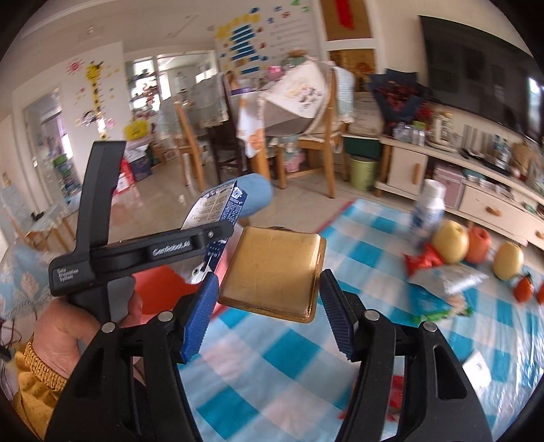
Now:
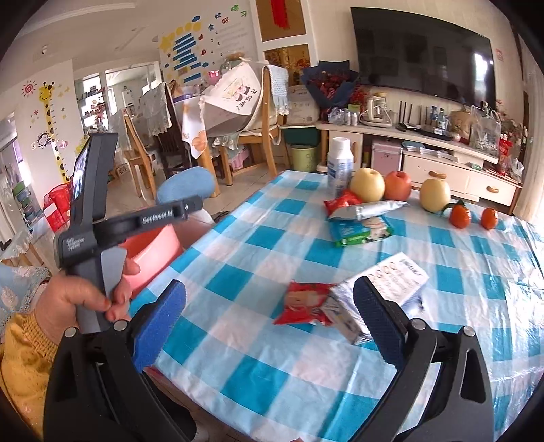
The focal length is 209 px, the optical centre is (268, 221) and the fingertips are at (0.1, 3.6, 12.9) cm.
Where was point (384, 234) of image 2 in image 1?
[461, 313]
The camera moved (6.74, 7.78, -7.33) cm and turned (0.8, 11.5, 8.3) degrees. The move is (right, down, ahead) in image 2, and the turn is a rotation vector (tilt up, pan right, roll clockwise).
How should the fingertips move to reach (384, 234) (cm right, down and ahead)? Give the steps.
In image 1: (461, 313)
Lens distortion: too large to triangulate
Depth ≈ 31.3 cm
Right of the camera ≈ 19.5 cm
Down from the camera ≈ 2.1 cm
Offset = (right, down, depth) - fingertips = (19.5, 2.1, 31.3) - (0.1, 3.6, 12.9) = (19.4, -1.5, 18.4) cm
Between the fingers? no
